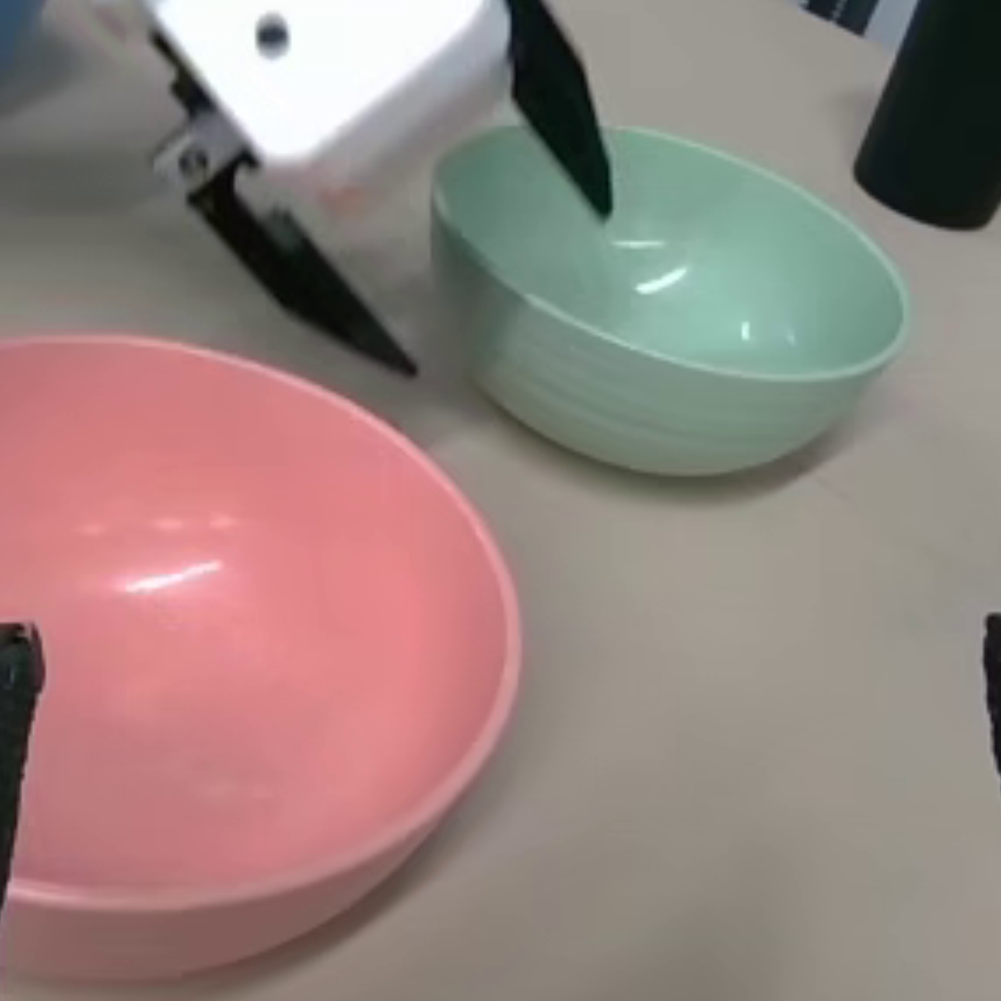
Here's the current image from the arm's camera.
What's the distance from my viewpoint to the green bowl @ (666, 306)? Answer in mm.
402
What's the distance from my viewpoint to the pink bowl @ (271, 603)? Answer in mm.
283
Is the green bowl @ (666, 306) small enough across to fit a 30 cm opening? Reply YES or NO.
YES.
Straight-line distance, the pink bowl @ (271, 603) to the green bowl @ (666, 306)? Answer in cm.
17.7
